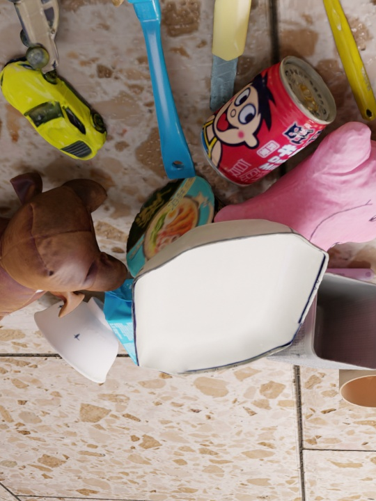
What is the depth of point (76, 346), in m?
0.742
